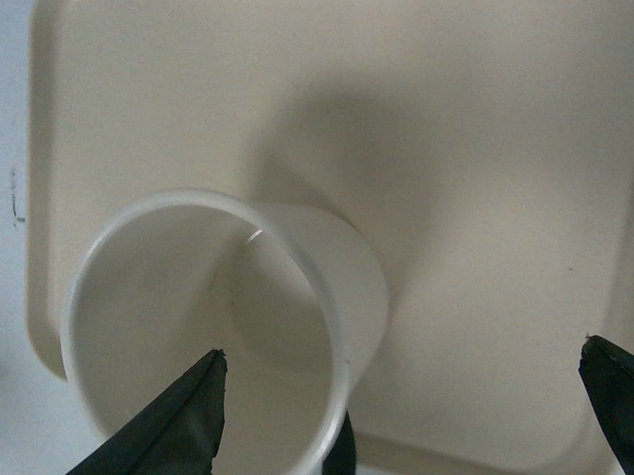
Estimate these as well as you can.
Camera distance of the mug? Measure in mm. Tell me briefly. That's 210mm.
Where's the mug relative to the claw, left or right? Tell me briefly. Confirmed: left.
